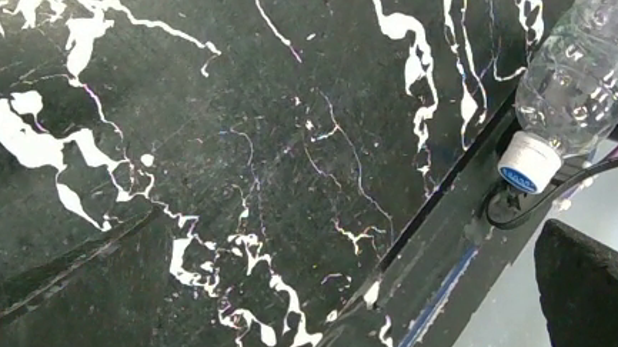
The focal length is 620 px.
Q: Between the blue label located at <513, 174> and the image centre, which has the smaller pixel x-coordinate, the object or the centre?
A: the centre
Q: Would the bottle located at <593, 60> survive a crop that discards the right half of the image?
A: no
